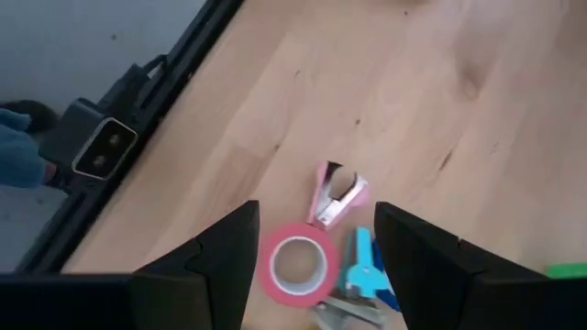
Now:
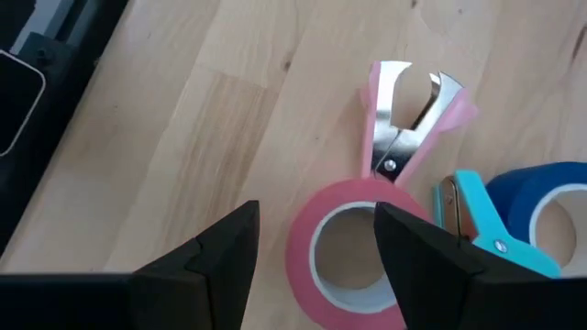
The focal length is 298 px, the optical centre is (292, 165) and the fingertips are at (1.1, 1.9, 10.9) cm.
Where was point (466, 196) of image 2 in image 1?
[357, 242]
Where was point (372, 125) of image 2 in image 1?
[318, 194]
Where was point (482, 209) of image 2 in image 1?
[364, 249]
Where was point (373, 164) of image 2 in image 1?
[315, 216]
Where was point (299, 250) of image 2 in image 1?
[266, 259]
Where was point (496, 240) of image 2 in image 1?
[365, 267]
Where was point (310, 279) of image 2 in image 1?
[269, 275]
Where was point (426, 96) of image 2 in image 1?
[350, 183]
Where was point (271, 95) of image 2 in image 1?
[265, 164]
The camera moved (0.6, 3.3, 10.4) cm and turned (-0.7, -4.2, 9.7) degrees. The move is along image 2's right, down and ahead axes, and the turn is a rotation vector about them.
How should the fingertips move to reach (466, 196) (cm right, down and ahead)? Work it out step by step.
In image 1: (357, 242)
Lens distortion: small
Corrected for the turn = (357, 242) rotated by (0.7, 4.2, -9.7) degrees = (392, 226)
Shift in x = 392 - 466 = -74 px
Pixels from centre = 392 - 292 = 100 px
Depth = (focal length * move right - pixels from centre * move ahead) / shift = (298 * 0.6 - 100 * 10.4) / (-74) = (178.8 - 1040) / (-74) = -861.2 / (-74) = 11.6 cm
Right of the camera = (x - centre x) * depth / focal length = (466 - 292) * 11.6 / 298 = 6.8 cm
Down from the camera = (y - centre y) * depth / focal length = (196 - 165) * 11.6 / 298 = 1.2 cm
From the fingertips = (right, down, depth) - fingertips = (6.8, 1.2, 11.6) - (1.1, 1.9, 10.9) = (5.7, -0.7, 0.7) cm
If I closed now, would that point be between the fingertips? no
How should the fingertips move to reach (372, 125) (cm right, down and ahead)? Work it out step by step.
In image 1: (318, 194)
Lens distortion: small
Corrected for the turn = (318, 194) rotated by (0.7, 4.2, -9.7) degrees = (344, 184)
Shift in y = 184 - 125 = 59 px
Pixels from centre = 184 - 165 = 19 px
Depth = (focal length * move down - pixels from centre * move ahead) / shift = (298 * 3.3 - 19 * 10.4) / 59 = (983.4 - 197.6) / 59 = 785.8 / 59 = 13.3 cm
Right of the camera = (x - centre x) * depth / focal length = (372 - 292) * 13.3 / 298 = 3.6 cm
Down from the camera = (y - centre y) * depth / focal length = (125 - 165) * 13.3 / 298 = -1.8 cm
From the fingertips = (right, down, depth) - fingertips = (3.6, -1.8, 13.3) - (1.1, 1.9, 10.9) = (2.5, -3.7, 2.4) cm
If I closed now, would that point be between the fingertips? no
